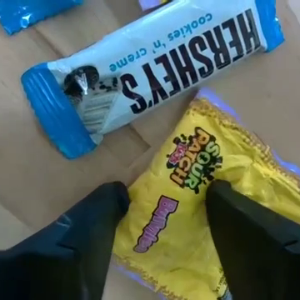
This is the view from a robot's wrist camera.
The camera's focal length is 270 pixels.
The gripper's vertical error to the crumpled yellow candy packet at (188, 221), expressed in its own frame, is 0.5 cm down.
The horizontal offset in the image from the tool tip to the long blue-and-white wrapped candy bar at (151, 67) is 0.7 cm left.
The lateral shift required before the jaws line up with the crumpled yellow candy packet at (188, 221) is 0.7 cm right.
